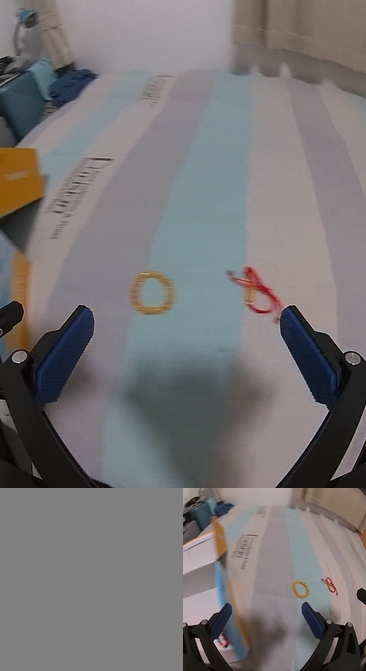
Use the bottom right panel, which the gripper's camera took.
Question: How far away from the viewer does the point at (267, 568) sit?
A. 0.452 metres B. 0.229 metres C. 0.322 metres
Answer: C

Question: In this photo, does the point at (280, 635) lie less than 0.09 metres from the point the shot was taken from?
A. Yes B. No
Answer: B

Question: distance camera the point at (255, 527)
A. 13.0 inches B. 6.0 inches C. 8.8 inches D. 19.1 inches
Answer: D

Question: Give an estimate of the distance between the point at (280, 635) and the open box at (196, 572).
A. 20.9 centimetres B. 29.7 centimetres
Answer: B

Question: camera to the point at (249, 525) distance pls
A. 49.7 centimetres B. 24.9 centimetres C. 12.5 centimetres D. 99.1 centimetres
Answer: A

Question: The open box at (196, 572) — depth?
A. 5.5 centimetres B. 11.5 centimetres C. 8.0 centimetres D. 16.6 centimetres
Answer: D

